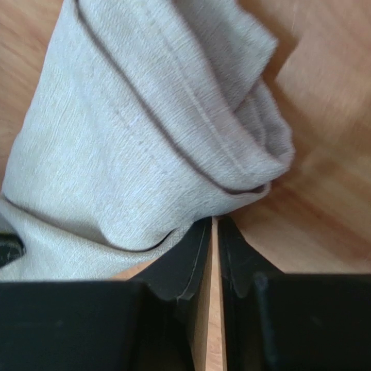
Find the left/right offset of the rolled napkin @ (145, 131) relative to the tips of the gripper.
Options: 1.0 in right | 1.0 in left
1.0 in left
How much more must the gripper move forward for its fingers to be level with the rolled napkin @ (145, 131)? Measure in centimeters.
1.2 cm
